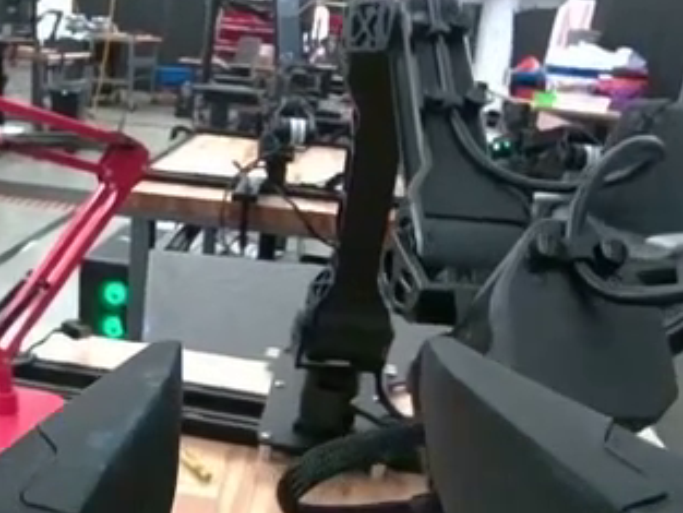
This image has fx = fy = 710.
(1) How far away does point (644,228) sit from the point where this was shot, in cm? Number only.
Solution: 268
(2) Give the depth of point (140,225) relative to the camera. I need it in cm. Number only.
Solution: 174
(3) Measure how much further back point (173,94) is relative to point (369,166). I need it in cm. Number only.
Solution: 499
